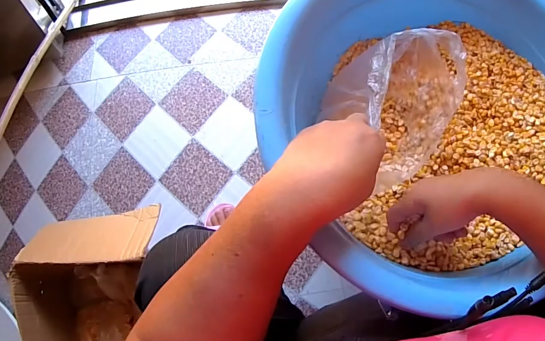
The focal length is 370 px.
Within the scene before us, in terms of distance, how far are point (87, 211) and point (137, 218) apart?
1.046ft

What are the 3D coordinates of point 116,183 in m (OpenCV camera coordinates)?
(-0.392, 0.044, 0.864)

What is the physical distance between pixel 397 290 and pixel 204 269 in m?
0.164

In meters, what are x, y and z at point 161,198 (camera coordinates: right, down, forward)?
(-0.267, 0.072, 0.854)

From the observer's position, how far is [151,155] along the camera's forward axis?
88.2cm

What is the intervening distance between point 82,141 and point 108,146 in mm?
84

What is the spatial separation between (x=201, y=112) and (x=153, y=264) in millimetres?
572

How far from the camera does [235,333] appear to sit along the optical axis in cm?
28.4

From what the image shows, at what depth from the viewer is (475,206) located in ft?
1.027

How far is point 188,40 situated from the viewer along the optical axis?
3.142ft

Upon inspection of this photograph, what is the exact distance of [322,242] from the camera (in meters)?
0.315

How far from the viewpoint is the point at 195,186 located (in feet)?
2.822

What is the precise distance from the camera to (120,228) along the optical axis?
0.598m

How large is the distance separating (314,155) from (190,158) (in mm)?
628

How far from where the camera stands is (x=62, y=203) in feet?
2.789

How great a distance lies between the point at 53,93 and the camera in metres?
0.933

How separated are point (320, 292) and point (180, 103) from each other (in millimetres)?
560

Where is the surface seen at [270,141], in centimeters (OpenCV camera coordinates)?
(-0.1, -2.6, 33.6)
